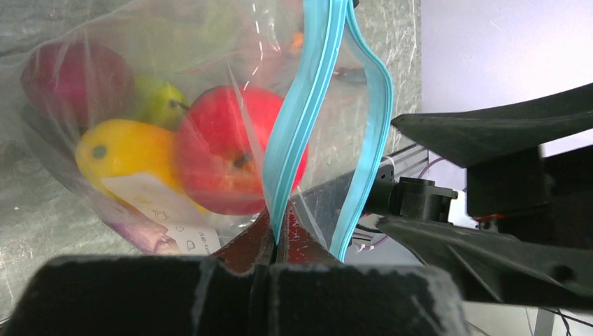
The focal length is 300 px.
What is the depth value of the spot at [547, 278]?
13 centimetres

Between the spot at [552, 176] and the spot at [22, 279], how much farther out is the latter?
5 centimetres

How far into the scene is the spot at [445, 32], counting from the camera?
64 centimetres

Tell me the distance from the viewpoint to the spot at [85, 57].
24 centimetres

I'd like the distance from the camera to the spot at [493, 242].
14 centimetres

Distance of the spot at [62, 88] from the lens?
23 centimetres

